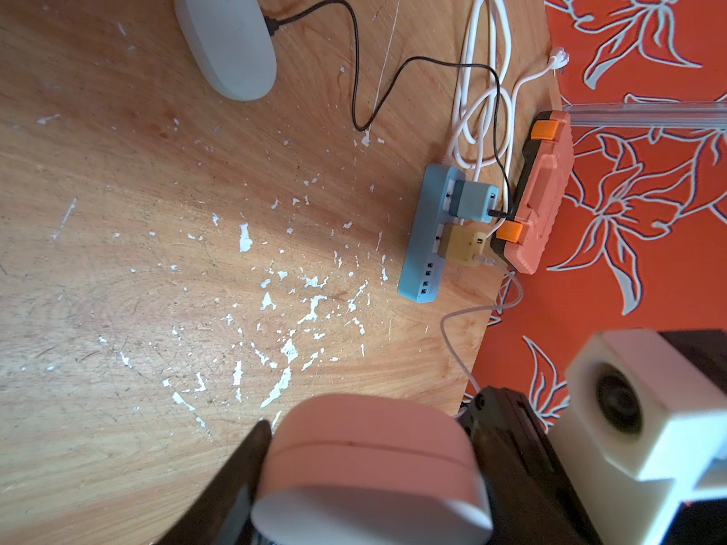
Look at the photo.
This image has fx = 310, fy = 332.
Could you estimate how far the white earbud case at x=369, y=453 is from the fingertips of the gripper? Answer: 3.0 centimeters in a straight line.
